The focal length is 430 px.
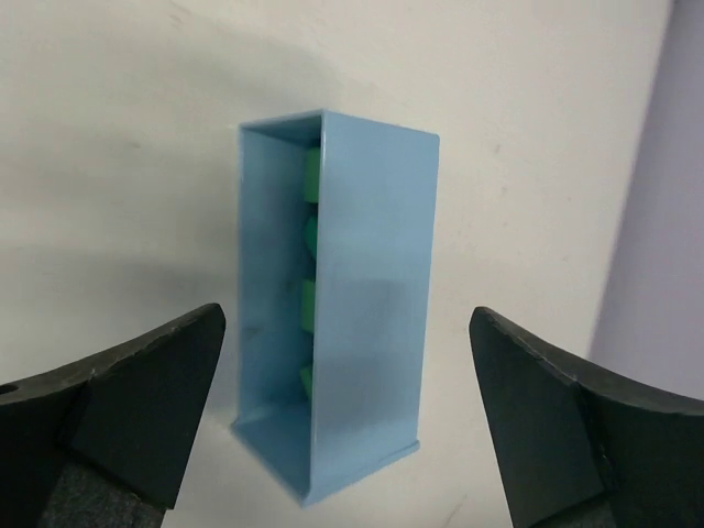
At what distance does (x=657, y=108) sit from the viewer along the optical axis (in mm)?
561

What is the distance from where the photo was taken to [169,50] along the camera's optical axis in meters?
0.19

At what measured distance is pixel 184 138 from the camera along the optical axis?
0.20 meters

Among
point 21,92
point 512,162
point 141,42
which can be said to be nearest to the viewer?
point 21,92

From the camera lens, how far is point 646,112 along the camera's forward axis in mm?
563

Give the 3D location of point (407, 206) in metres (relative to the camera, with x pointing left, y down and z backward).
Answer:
(-0.021, -0.025, -0.202)

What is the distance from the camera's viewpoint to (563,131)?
0.42 m

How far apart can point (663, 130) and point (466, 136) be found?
1.271 ft

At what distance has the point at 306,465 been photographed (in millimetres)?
209

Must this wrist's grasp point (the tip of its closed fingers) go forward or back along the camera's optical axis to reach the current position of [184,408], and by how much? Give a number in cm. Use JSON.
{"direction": "back", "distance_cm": 3.0}

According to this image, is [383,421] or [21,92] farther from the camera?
[383,421]

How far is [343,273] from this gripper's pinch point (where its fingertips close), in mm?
37

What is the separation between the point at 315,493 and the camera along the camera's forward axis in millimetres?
192

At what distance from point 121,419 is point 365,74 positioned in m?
0.23

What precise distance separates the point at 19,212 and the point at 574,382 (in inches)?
7.83

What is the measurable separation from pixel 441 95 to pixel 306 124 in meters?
0.14

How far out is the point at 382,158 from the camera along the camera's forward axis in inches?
7.39

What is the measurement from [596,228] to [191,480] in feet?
1.59

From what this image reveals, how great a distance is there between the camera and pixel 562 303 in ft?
1.57

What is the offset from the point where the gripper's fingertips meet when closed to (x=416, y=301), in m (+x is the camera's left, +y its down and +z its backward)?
(-0.033, 0.001, -0.067)

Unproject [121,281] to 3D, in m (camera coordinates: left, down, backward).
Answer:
(0.109, 0.009, -0.194)

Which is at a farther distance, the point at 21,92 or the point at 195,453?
the point at 195,453

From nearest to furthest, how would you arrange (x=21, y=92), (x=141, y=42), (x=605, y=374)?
(x=605, y=374) < (x=21, y=92) < (x=141, y=42)

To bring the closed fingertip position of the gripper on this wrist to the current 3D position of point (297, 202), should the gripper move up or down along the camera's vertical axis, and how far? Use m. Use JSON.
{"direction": "up", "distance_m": 0.052}

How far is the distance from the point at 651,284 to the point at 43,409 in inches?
24.63

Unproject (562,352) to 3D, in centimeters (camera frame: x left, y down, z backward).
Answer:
(-4.7, 2.2, -10.1)

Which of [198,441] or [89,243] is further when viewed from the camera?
[198,441]
